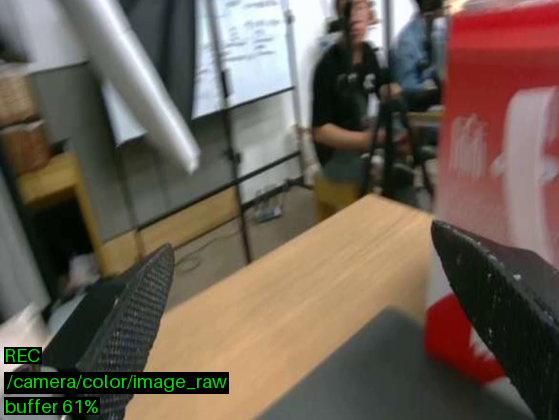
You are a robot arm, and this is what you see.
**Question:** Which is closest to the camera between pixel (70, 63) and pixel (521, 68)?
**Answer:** Pixel (521, 68)

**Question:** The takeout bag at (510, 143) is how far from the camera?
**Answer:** 24.6 cm

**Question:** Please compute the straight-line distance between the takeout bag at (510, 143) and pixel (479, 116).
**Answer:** 3.5 cm

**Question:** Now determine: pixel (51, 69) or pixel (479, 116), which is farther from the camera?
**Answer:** Pixel (51, 69)

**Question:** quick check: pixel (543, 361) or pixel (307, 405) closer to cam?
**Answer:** Pixel (543, 361)

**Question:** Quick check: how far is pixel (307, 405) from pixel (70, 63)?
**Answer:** 216.5 cm

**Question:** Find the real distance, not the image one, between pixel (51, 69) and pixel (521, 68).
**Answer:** 228.1 cm

